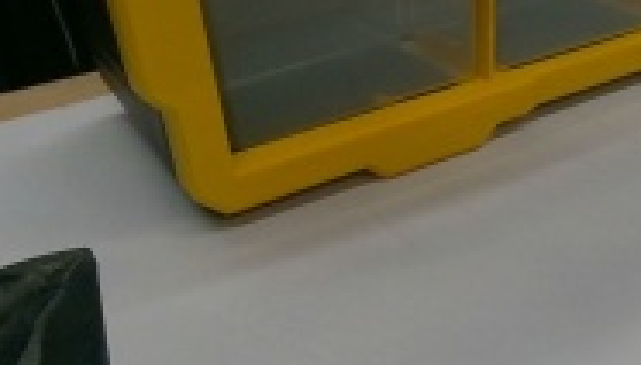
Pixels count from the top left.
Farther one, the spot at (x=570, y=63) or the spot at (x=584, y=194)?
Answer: spot at (x=570, y=63)
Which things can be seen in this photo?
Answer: A yellow-framed case with clear panels and a dark object in the corner, on a pale surface.
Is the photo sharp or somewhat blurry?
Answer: Somewhat blurry
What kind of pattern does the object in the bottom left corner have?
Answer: Dark, mottled green with lighter streaks
